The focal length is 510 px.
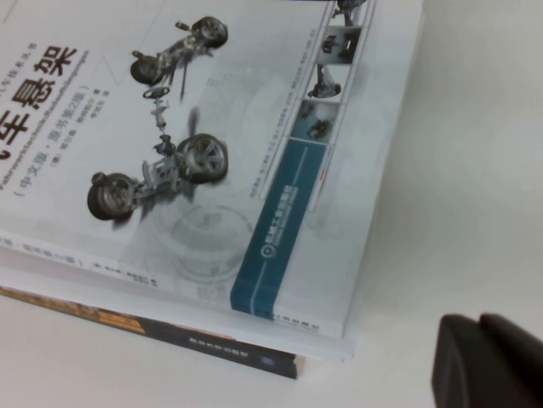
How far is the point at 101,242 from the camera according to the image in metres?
0.25

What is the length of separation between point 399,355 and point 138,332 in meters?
0.15

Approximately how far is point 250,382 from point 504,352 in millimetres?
212

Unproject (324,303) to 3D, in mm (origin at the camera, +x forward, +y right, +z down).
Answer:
(224, 23, 43)

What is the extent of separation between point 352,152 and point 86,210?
0.14 m

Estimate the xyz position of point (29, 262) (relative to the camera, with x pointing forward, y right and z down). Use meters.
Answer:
(0.264, -0.123, 0.030)

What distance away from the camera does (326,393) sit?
281 mm

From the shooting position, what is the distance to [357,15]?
29.8 cm

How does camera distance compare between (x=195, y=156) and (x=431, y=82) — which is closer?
(x=195, y=156)

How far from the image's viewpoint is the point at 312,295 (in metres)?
0.23

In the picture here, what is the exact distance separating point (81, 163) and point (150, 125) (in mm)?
41

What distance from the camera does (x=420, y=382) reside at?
28.0cm

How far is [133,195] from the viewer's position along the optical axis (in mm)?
263

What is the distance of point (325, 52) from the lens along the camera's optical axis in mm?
293

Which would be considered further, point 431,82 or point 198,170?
point 431,82

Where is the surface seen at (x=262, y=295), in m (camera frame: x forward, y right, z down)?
(0.229, -0.004, 0.041)

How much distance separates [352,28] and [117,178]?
154 mm

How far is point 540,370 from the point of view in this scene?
90 millimetres

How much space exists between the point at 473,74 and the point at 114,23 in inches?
9.65

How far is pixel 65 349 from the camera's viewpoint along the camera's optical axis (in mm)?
306
